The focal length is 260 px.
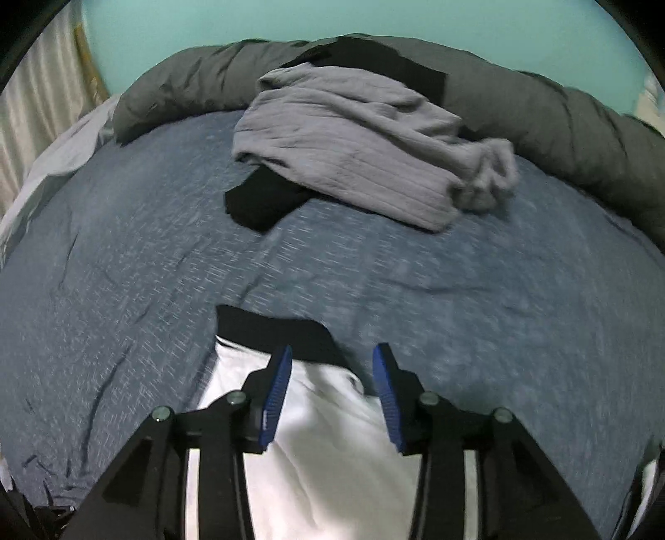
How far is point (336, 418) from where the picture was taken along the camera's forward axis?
0.148 metres

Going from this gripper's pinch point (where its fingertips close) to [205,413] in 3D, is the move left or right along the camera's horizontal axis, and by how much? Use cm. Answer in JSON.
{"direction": "left", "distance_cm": 4.2}

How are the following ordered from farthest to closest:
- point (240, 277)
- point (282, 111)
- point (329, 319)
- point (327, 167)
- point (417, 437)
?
1. point (282, 111)
2. point (327, 167)
3. point (240, 277)
4. point (329, 319)
5. point (417, 437)

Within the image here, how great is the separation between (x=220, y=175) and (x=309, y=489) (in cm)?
42.0

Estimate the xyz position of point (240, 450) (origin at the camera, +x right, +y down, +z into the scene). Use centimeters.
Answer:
(-2.7, 5.0, 6.1)

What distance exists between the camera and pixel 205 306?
233 mm

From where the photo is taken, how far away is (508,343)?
195 millimetres

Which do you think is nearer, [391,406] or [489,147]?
[391,406]

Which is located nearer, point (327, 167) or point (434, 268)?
point (434, 268)

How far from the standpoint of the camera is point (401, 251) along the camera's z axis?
25.9cm

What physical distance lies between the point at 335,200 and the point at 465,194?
15.9 centimetres

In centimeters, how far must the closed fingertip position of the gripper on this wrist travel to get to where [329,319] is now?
9.4

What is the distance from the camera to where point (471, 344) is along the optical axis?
0.653ft

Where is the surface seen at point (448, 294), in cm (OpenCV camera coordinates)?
(11.3, 1.0, 22.8)

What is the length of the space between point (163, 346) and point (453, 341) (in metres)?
0.274

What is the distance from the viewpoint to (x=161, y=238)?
0.948 feet

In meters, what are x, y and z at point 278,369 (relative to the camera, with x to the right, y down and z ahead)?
(-0.021, 0.035, 0.099)

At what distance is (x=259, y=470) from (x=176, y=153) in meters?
0.574

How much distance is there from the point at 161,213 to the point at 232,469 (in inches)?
15.37

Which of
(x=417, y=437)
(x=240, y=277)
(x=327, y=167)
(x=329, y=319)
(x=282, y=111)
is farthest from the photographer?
(x=282, y=111)

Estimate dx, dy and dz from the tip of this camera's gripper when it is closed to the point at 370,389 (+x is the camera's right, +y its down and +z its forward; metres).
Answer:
(0.030, 0.047, 0.059)

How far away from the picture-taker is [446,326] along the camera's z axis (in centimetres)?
21.1

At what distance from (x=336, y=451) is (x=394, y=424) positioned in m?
0.090

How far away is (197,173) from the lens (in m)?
0.366

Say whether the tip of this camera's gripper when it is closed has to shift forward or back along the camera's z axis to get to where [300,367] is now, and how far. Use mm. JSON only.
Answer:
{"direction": "forward", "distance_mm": 32}

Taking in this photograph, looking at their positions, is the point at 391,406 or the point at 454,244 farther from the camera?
the point at 454,244

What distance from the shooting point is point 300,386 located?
0.158m
